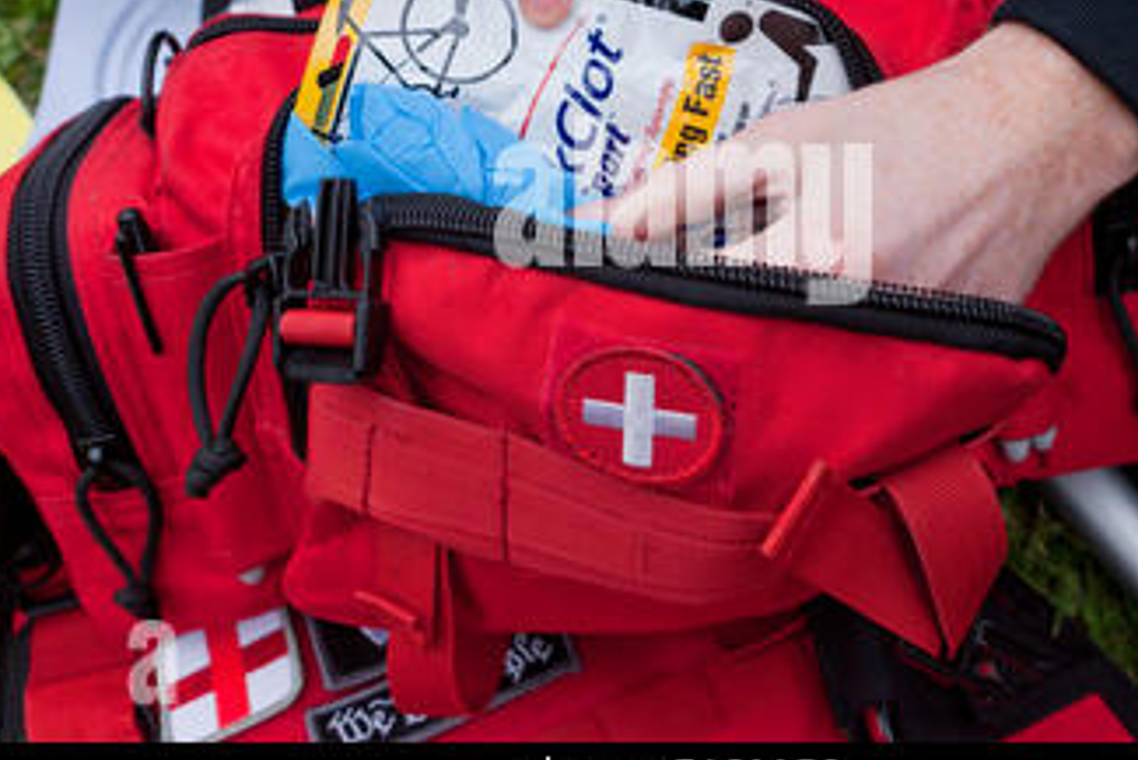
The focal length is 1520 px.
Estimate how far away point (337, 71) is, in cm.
48.1
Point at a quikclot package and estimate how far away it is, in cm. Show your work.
Position in the image: (579, 68)
Opposite edges: (327, 26), (845, 89)
Apparent span = sqrt((845 - 327)^2 + (89 - 26)^2) = 522 px
Physical span: about 17.1 cm
Distance = focal length * physical span / apparent span = 1520 * 17.1 / 522 = 49.8 cm
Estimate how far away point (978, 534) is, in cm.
48.9
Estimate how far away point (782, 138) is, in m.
0.467
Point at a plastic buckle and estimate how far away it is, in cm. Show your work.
Position in the image: (330, 292)
Opposite edges: (323, 383), (334, 180)
Apparent span = sqrt((334 - 323)^2 + (383 - 180)^2) = 203 px
Physical span: about 6.2 cm
Distance = focal length * physical span / apparent span = 1520 * 6.2 / 203 = 46.4 cm
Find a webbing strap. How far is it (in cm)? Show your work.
Position in the image: (663, 534)
Opposite edges: (313, 464), (992, 576)
Apparent span = sqrt((992 - 313)^2 + (576 - 464)^2) = 688 px
Physical span: about 21.9 cm
Distance = focal length * physical span / apparent span = 1520 * 21.9 / 688 = 48.4 cm
